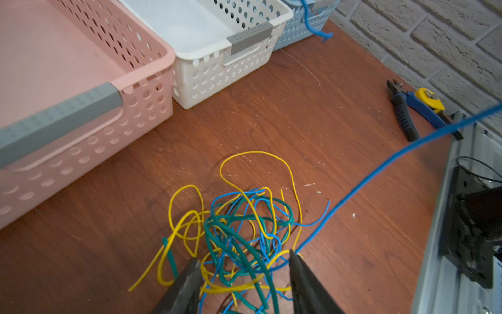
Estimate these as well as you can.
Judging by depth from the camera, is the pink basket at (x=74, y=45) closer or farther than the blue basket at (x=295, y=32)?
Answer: closer
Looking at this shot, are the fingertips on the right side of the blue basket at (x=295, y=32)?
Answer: no
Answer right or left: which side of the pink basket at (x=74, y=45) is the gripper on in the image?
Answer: right
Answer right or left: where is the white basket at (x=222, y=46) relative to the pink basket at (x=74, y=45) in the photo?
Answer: right
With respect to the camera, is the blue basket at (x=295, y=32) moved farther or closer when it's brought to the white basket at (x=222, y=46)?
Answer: closer
